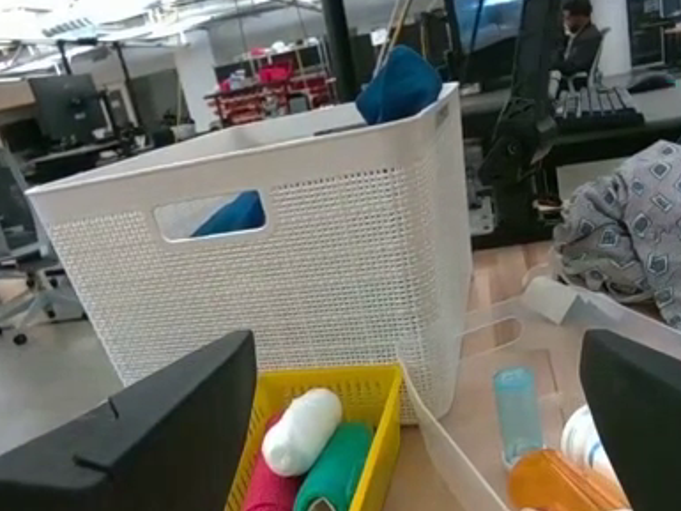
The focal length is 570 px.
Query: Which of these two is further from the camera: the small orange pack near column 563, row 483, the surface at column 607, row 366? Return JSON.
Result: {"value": "small orange pack near column 563, row 483"}
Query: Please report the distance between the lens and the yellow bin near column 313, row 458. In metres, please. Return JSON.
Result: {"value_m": 0.337}
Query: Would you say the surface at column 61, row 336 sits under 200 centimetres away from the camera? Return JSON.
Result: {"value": false}
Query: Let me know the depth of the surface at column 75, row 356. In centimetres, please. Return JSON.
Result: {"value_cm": 303.6}
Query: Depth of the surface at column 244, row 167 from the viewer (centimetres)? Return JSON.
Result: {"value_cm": 36.3}
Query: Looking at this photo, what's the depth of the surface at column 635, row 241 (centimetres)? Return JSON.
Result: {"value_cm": 48.8}
